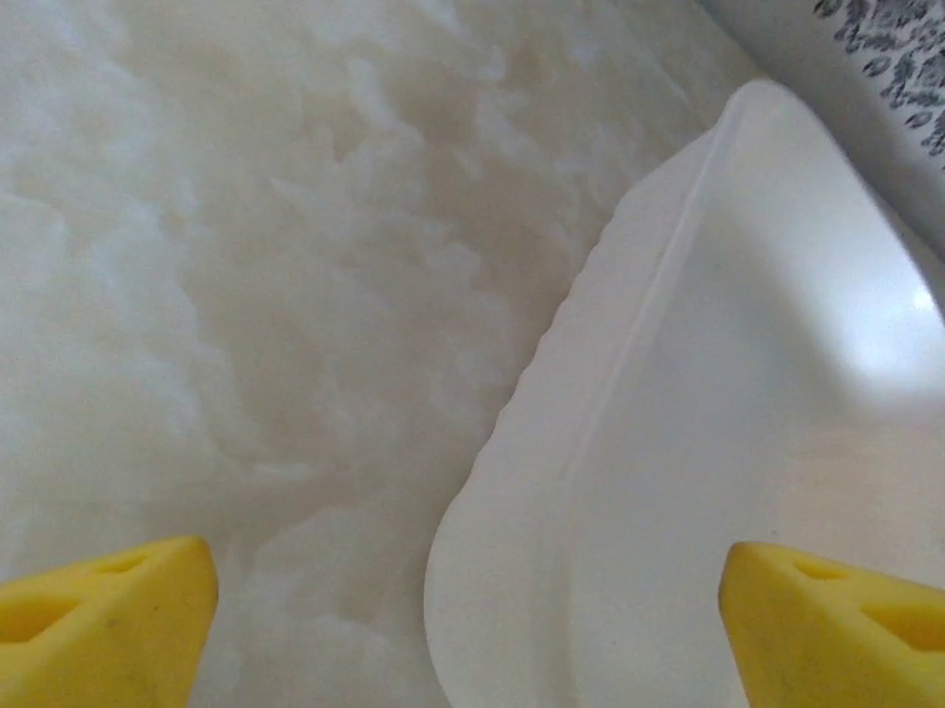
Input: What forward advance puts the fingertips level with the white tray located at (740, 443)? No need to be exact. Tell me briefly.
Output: Roughly 14 centimetres.
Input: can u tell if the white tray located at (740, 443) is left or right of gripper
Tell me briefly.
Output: Right, I think.
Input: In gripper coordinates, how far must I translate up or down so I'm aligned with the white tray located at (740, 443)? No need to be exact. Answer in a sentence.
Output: Shift 7 centimetres down.
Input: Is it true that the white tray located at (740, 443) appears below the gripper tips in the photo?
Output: No.
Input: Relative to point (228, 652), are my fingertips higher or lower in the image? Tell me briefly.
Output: The fingertips are higher in the image.
